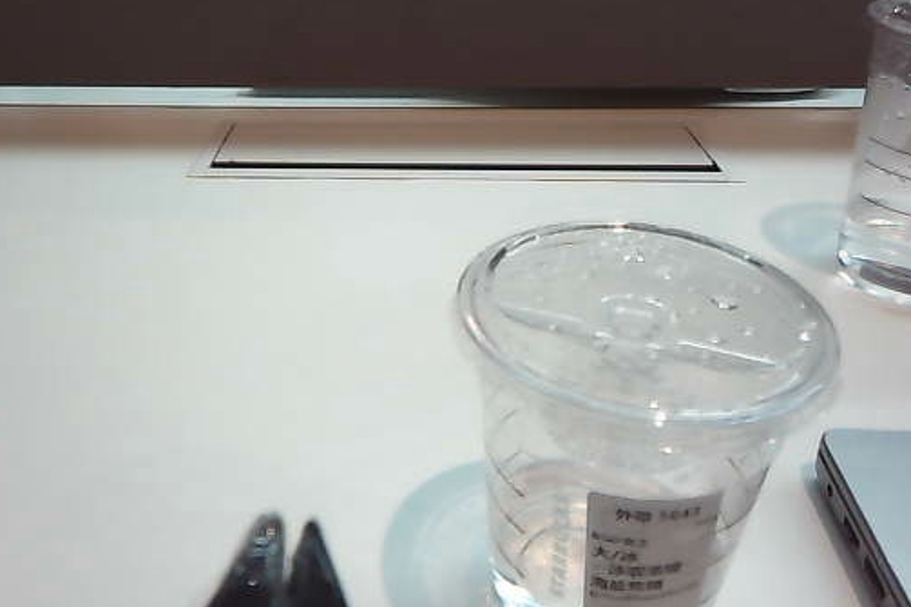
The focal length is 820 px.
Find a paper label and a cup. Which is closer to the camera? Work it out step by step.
Paper label: at (651, 546), depth ≈ 20.7 cm
Cup: at (888, 229), depth ≈ 44.1 cm
Comparison: 20.7 < 44.1
Closer to the camera: paper label
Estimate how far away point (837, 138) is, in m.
0.666
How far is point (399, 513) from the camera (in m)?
0.321
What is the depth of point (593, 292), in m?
0.220
